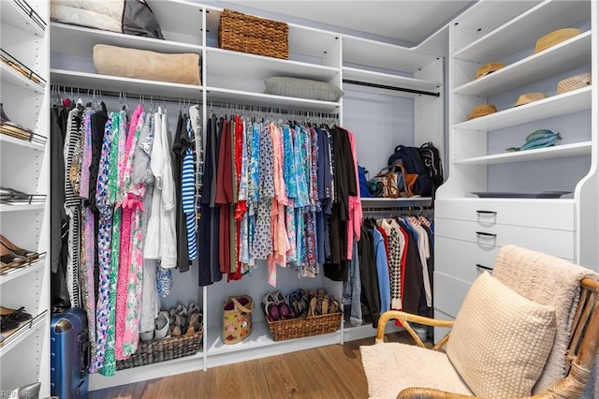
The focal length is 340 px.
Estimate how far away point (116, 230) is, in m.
1.76
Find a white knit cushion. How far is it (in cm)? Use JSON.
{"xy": [500, 339], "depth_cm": 116.9}
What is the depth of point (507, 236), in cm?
171.3
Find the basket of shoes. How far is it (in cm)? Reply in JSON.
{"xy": [169, 337], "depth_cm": 193.9}
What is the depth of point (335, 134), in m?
2.10
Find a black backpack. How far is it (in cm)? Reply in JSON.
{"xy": [432, 164], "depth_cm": 256.1}
